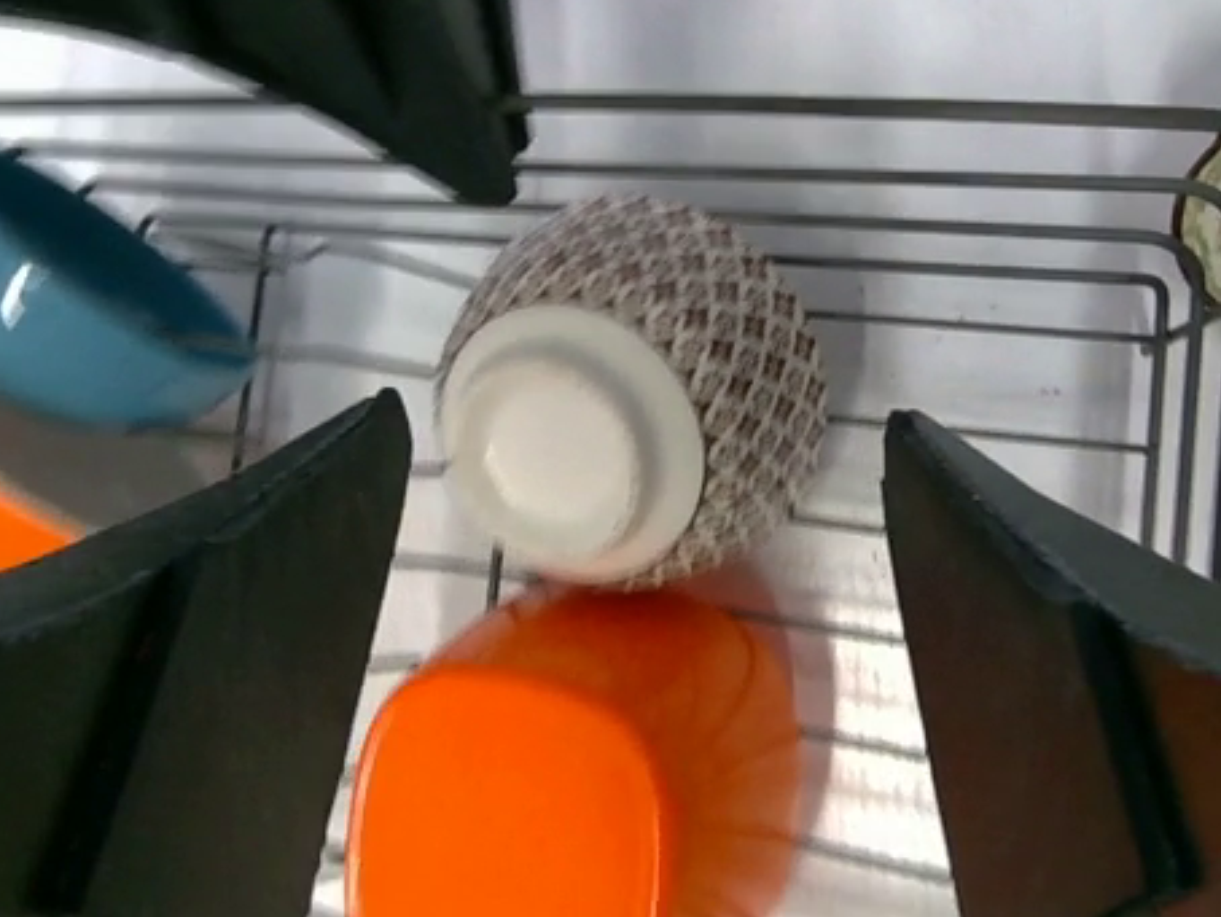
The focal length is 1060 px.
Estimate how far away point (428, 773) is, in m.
0.250
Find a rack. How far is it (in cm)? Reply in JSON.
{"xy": [1026, 305], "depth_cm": 31.5}
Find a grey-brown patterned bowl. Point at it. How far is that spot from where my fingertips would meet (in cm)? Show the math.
Where the fingertips would meet: at (642, 431), depth ≈ 14.9 cm
Grey-brown patterned bowl: at (630, 337), depth ≈ 25.8 cm
Ahead = object depth - fingertip depth = 25.8 - 14.9 = 10.9 cm
Right of the fingertips ≈ -0.7 cm
Down from the fingertips ≈ -1.0 cm
Straight-line distance = sqrt(ahead^2 + right^2 + down^2) = sqrt(10.9^2 + (-0.7)^2 + (-1.0)^2) = 11.0 cm
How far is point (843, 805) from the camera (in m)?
0.315
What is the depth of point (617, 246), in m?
0.275
